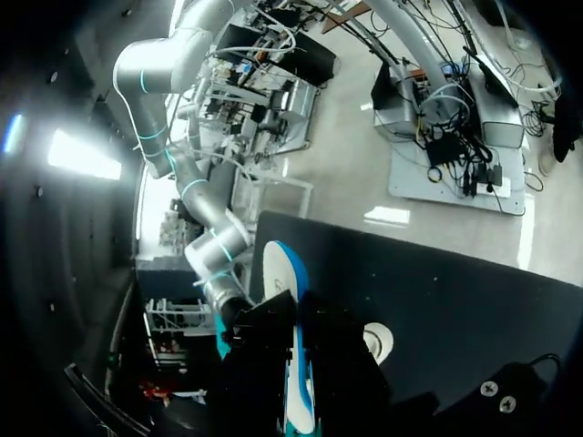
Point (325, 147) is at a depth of 159.1 centimeters.
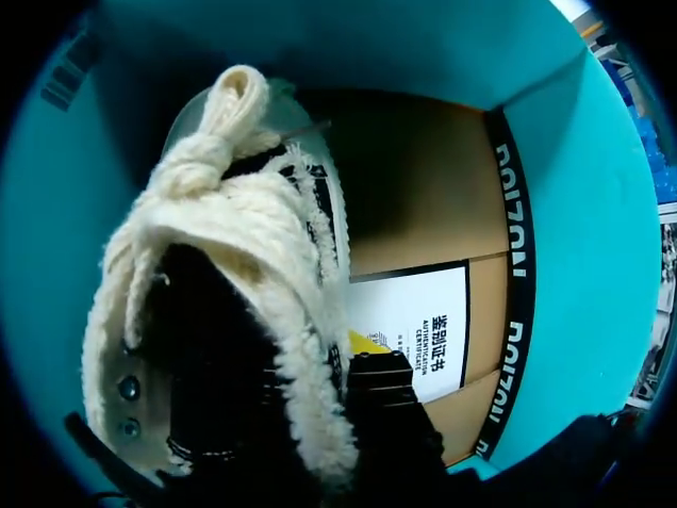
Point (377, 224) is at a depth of 14.4 centimeters.
